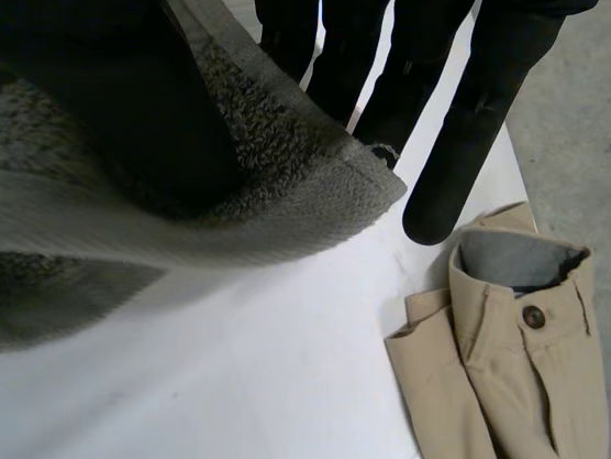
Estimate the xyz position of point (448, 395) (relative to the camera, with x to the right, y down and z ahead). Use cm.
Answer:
(9.0, 10.4, 27.3)

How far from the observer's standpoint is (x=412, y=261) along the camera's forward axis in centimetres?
31.6

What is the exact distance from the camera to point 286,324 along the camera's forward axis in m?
0.21

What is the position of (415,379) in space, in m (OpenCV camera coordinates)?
(0.068, 0.092, 0.267)

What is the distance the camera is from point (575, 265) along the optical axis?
393 millimetres

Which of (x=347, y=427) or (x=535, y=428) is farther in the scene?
(x=535, y=428)

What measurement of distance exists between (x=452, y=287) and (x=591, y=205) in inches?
15.40

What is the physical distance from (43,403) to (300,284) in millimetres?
122

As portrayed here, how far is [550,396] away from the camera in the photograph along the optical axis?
1.000ft

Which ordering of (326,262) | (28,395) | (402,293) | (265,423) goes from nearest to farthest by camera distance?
(28,395) < (265,423) < (326,262) < (402,293)

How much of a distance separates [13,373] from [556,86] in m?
0.64

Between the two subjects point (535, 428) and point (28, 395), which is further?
point (535, 428)

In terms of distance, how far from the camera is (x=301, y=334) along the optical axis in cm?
21.8

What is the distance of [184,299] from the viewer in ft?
0.57

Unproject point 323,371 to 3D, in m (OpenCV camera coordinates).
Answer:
(0.009, 0.074, 0.225)

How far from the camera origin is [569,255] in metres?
0.40

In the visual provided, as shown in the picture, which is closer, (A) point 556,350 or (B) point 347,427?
(B) point 347,427

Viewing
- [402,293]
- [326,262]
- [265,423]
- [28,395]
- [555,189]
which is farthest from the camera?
[555,189]

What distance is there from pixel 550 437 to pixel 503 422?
4.9cm

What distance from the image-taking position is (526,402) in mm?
291

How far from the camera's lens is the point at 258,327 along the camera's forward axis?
0.20m

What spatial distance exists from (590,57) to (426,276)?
40.4 cm

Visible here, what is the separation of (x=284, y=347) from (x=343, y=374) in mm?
47
